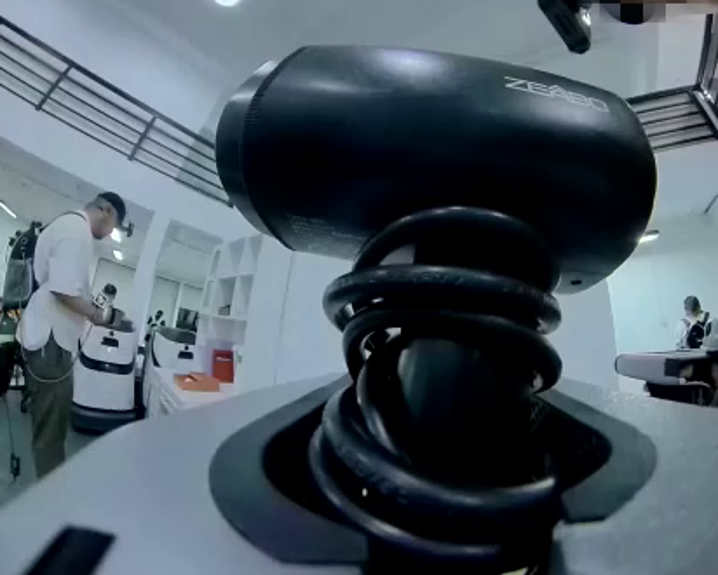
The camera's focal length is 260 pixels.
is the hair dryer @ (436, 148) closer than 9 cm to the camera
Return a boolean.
True
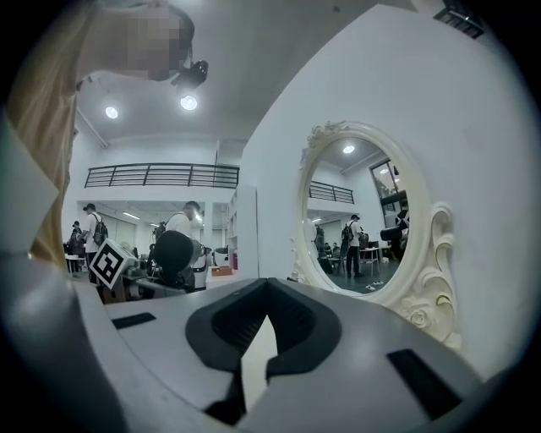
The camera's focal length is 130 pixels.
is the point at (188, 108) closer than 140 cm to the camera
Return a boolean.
False
